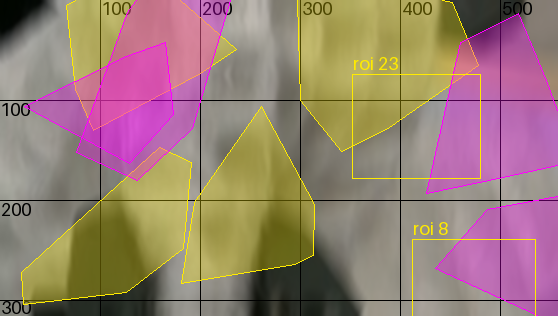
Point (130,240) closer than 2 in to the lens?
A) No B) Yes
A)

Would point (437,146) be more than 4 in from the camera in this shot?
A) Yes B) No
A)

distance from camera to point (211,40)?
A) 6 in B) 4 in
B)

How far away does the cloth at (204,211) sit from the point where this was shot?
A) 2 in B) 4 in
B)

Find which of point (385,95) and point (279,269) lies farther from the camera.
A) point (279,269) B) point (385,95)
B)

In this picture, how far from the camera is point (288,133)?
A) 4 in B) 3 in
A)

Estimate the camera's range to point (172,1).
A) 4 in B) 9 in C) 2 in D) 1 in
A)

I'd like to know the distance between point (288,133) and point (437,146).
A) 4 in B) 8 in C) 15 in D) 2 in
D)

